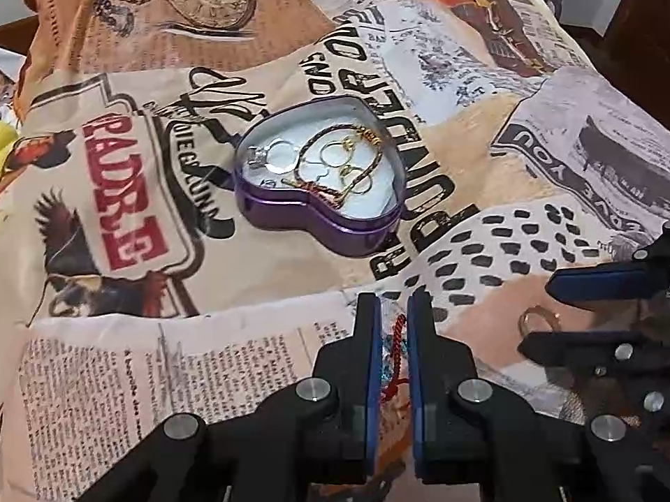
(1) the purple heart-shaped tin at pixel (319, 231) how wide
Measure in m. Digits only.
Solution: 0.104
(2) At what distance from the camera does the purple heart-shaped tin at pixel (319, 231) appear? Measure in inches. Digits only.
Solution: 9.4
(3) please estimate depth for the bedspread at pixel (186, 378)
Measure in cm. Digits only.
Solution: 16.9
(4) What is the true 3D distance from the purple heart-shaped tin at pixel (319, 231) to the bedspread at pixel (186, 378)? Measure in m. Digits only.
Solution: 0.109
